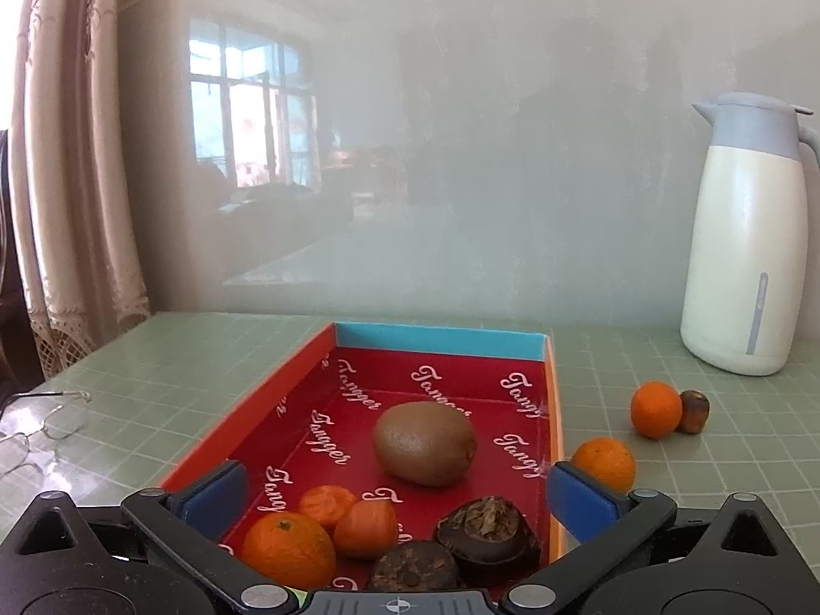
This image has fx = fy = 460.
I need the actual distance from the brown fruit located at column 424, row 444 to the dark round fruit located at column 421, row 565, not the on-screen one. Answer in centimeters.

Approximately 7.8 centimeters

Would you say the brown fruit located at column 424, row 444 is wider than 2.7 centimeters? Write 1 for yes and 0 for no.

1

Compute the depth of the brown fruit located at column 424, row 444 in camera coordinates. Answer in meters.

Approximately 0.239 meters

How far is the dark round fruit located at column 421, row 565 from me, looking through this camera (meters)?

Approximately 0.170 meters

